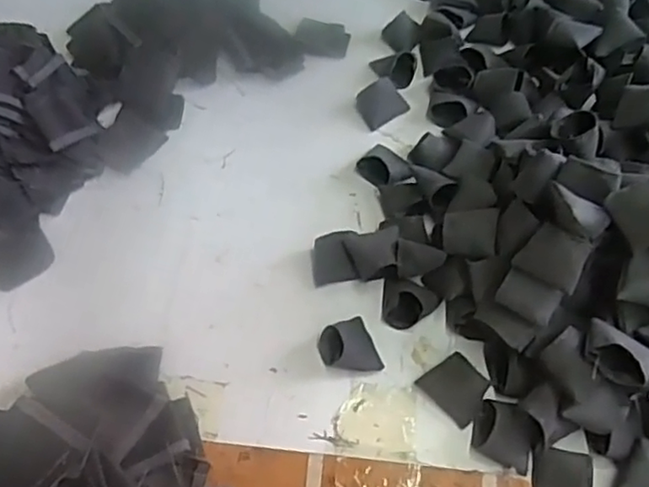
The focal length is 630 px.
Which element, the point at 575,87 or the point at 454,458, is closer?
the point at 454,458

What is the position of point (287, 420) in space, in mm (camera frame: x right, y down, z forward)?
(-24, 118, 422)

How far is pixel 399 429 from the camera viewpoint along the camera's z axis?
1.386ft

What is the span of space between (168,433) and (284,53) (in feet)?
1.217

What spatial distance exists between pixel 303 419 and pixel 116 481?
0.123m

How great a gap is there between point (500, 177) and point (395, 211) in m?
0.085

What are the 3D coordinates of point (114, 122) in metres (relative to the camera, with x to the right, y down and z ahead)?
(-0.184, -0.106, 0.554)

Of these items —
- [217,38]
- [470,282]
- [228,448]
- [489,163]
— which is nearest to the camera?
[228,448]

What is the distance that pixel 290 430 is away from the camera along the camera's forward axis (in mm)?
418

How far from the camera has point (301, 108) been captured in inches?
22.69

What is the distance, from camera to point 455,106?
1.835ft

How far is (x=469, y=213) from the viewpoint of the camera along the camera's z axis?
1.460ft

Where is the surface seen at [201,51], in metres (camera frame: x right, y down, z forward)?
(-0.115, -0.179, 0.591)

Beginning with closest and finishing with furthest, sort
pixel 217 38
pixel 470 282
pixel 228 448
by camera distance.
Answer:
1. pixel 228 448
2. pixel 470 282
3. pixel 217 38

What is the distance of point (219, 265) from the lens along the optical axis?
488 millimetres

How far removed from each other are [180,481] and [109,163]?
27.8cm

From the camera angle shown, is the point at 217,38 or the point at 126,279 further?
the point at 217,38

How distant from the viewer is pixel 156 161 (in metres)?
0.539

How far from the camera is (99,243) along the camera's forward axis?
19.49 inches

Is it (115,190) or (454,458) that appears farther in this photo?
(115,190)

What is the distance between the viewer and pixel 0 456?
1.174 ft

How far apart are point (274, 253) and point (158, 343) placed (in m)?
0.111

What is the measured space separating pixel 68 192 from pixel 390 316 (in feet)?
0.908
